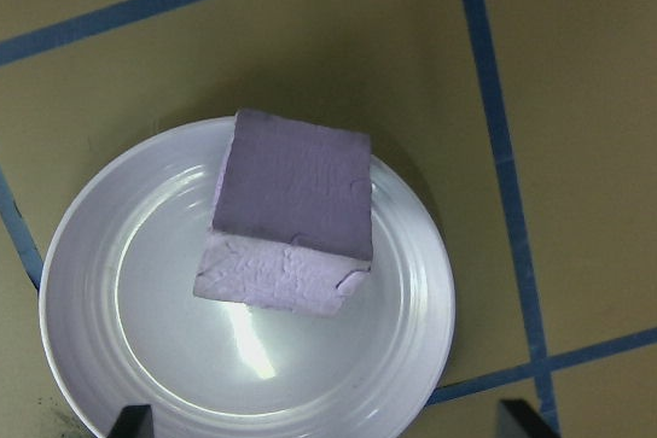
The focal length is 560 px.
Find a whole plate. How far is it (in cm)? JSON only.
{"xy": [104, 406], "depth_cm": 28.5}
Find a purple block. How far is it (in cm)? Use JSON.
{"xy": [291, 212], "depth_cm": 20.0}
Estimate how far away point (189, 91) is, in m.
0.260
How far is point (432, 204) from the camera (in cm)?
28.0
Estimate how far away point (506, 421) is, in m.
0.136
